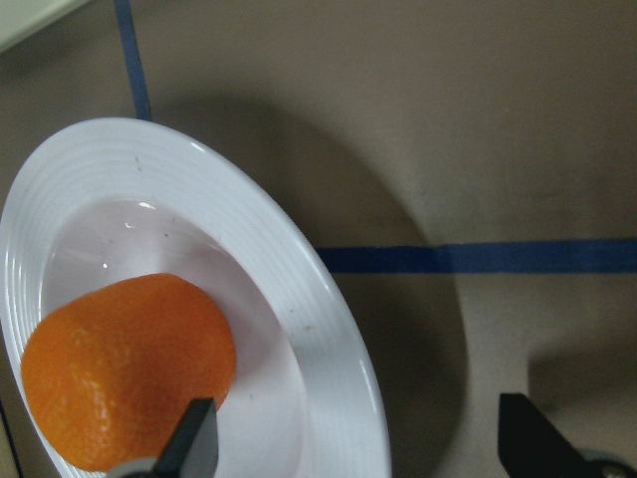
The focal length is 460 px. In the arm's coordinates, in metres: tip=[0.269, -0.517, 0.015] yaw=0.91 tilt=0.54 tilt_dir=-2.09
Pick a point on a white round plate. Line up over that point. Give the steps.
White round plate: at (117, 198)
Going straight down, the gripper lands at: (354, 405)
Offset right in the picture ≈ -0.100 m
Offset up in the picture ≈ 0.070 m
Picture right, in the arm's axes = (cos(yaw), sin(yaw)) = (cos(0.91), sin(0.91)) = (0.614, 0.790)
Picture up, in the arm's axes = (-sin(yaw), cos(yaw)) = (-0.790, 0.614)
Move = offset right × picture right + offset up × picture up = -0.100 × (0.614, 0.790) + 0.070 × (-0.790, 0.614) = (-0.117, -0.036) m
New position = tip + move = (0.269, -0.517) + (-0.117, -0.036) = (0.152, -0.553) m
Distance to move = √((-0.117)² + (-0.036)²) = 0.122 m
Lined up before moving (within 0.02 m)? 0.122 ≥ 0.02, so no
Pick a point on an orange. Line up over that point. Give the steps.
Orange: at (115, 363)
Going straight down, the gripper lands at: (354, 405)
Offset right in the picture ≈ -0.066 m
Offset up in the picture ≈ 0.020 m
Picture right, in the arm's axes = (cos(yaw), sin(yaw)) = (cos(0.91), sin(0.91)) = (0.614, 0.790)
Picture up, in the arm's axes = (-sin(yaw), cos(yaw)) = (-0.790, 0.614)
Move = offset right × picture right + offset up × picture up = -0.066 × (0.614, 0.790) + 0.020 × (-0.790, 0.614) = (-0.056, -0.040) m
New position = tip + move = (0.269, -0.517) + (-0.056, -0.040) = (0.213, -0.557) m
Distance to move = √((-0.056)² + (-0.040)²) = 0.069 m
Lined up before moving (within 0.02 m)? 0.069 ≥ 0.02, so no
